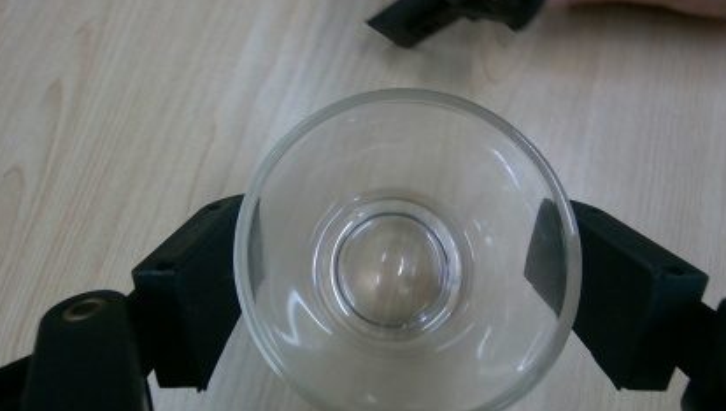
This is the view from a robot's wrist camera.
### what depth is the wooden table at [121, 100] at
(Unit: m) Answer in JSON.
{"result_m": 0.198}

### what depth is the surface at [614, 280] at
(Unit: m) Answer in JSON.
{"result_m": 0.073}

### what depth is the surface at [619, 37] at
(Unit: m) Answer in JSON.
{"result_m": 0.189}

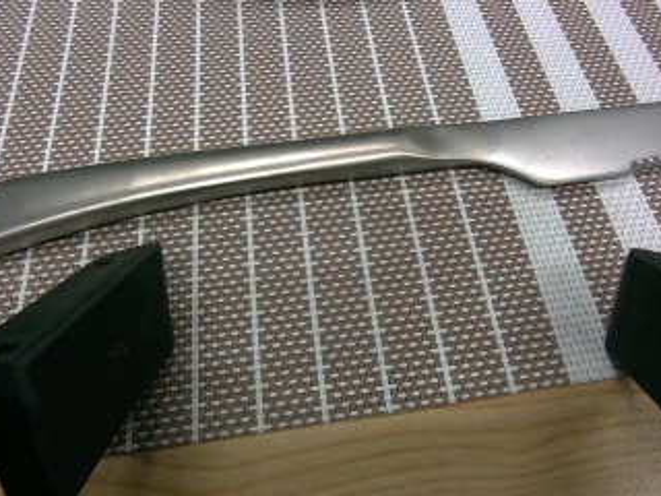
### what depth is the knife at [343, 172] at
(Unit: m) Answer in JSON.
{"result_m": 0.109}

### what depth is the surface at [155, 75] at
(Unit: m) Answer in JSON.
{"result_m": 0.128}

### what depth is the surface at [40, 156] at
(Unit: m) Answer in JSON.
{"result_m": 0.117}

